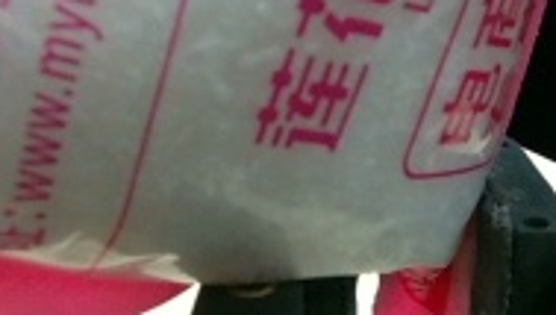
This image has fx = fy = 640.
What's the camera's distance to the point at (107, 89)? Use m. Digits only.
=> 0.056
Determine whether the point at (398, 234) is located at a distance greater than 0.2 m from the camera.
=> no
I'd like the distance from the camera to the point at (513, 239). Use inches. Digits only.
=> 2.8
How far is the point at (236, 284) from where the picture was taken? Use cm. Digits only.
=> 7.2
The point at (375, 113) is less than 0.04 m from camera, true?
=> no
